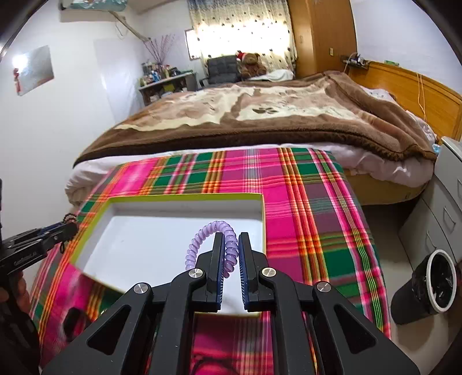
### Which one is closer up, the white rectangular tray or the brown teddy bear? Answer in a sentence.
The white rectangular tray is the nearer one.

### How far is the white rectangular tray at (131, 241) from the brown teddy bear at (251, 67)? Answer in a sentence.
They're about 248.7cm apart.

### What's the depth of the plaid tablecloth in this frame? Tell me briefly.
Around 20.9cm.

